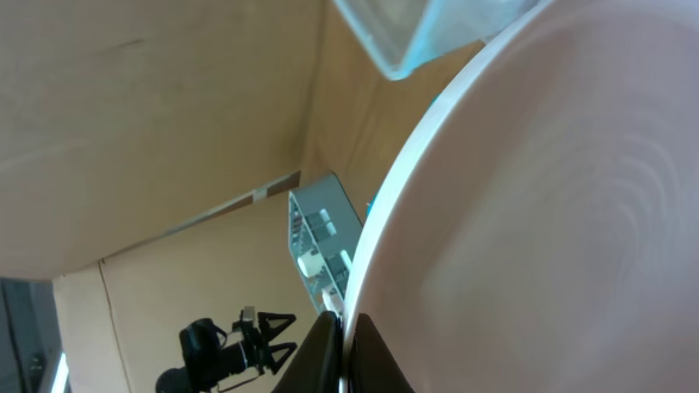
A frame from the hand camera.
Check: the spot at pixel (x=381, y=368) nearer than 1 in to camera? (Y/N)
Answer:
N.
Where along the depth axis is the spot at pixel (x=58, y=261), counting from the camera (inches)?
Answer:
38.3 in.
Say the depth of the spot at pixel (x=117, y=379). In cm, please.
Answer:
105.4 cm.
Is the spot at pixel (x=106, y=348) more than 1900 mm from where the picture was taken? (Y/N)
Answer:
N.
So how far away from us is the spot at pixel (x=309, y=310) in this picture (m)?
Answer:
1.237 m.
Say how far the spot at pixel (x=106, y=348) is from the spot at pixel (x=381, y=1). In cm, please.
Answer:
119.8 cm.
